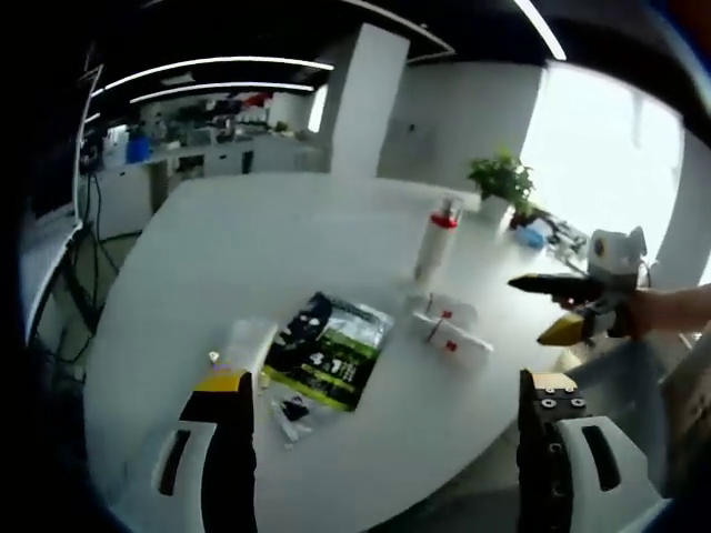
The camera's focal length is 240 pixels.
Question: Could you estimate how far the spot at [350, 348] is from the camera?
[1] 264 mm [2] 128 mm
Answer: 1

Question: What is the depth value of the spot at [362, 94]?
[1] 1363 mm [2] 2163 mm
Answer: 2

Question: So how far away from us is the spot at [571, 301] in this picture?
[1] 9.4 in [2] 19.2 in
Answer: 1

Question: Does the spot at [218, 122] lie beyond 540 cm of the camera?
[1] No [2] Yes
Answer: 1

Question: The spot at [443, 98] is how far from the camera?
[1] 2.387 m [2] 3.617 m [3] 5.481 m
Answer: 1

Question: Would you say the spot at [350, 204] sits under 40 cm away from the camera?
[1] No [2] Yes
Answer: 1

